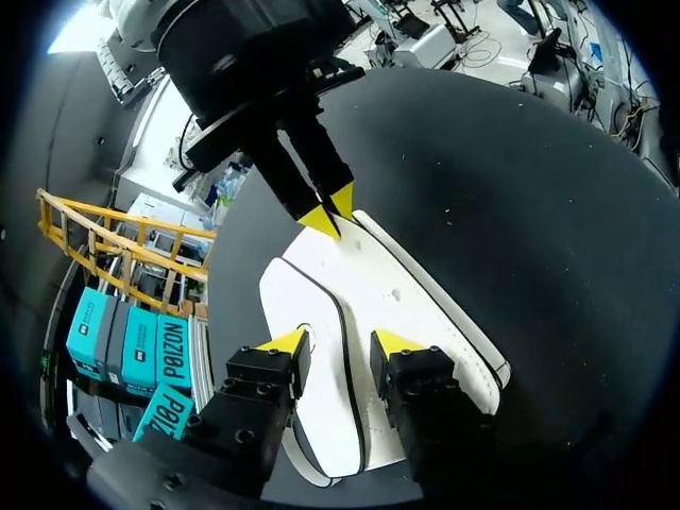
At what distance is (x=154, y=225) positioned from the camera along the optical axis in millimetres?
1290

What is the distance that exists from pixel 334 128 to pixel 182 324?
3.429ft

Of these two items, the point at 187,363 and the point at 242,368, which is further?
the point at 187,363

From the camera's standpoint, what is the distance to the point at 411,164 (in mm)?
196

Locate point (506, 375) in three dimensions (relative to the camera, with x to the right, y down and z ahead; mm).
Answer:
(101, 74, 93)

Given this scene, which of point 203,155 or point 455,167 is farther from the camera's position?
point 455,167

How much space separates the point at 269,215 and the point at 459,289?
34.3cm

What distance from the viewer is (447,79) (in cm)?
18.5

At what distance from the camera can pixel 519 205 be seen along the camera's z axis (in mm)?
117

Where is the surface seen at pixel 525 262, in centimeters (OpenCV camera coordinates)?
(11.8, 0.6, 10.7)

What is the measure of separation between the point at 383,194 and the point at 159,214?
5284mm

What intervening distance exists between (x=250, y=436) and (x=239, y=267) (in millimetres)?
425

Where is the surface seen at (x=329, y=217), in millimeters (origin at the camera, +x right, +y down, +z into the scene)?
(-8, -28, 177)

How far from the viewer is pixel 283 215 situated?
0.348 m

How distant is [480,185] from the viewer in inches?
5.58

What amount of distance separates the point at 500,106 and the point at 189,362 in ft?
3.742

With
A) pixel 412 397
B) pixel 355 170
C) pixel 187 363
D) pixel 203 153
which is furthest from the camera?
pixel 187 363

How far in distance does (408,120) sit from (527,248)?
0.186 metres

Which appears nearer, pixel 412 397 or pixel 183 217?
pixel 412 397

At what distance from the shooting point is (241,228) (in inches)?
19.38

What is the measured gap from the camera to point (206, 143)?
9.8cm

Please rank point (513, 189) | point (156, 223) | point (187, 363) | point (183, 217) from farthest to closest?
point (183, 217)
point (156, 223)
point (187, 363)
point (513, 189)

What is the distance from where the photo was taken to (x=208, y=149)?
10.0 centimetres
